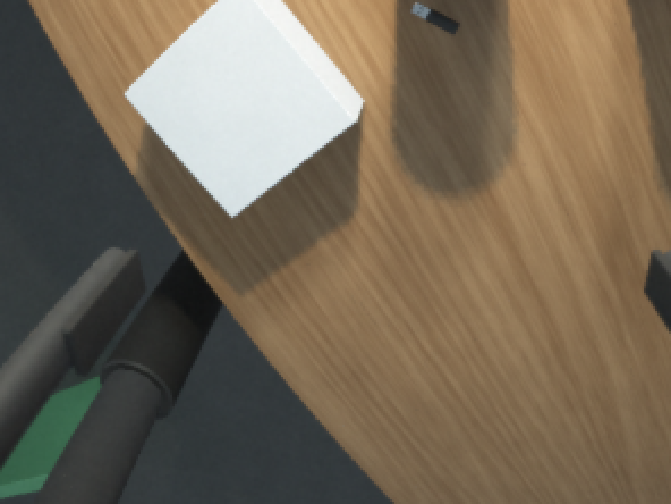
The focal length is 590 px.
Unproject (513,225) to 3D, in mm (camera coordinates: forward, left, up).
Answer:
(480, -150, 21)

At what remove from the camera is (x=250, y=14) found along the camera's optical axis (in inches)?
14.44

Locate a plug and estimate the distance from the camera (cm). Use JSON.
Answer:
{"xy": [436, 19], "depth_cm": 39.6}

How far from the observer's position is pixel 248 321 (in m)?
0.57

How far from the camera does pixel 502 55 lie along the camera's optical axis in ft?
1.35

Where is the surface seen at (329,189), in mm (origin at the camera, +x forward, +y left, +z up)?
(486, 5, 52)

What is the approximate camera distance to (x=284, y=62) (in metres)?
0.38

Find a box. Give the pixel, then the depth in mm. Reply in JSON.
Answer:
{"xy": [245, 96], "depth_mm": 396}

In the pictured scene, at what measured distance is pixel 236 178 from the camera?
427 mm

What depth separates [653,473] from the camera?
0.62m

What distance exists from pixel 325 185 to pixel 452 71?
140 millimetres

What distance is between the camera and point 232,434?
5.214 ft

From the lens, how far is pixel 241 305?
0.56 m
